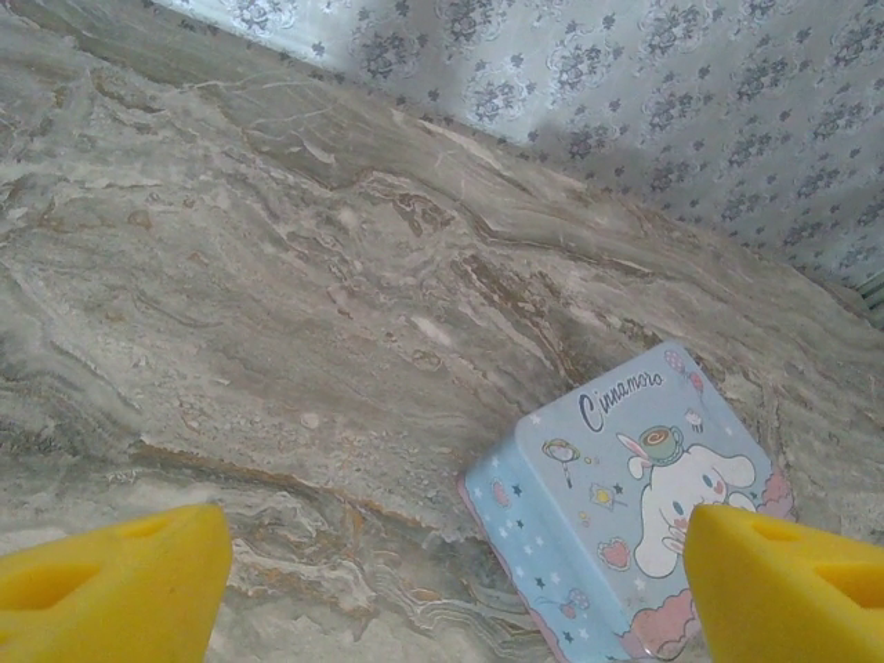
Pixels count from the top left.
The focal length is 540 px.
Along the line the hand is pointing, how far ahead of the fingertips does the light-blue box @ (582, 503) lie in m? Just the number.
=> 0.136
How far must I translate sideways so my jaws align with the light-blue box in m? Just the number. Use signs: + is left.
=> -0.067
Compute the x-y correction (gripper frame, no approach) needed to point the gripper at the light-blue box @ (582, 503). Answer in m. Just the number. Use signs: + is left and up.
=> [-0.067, -0.123]
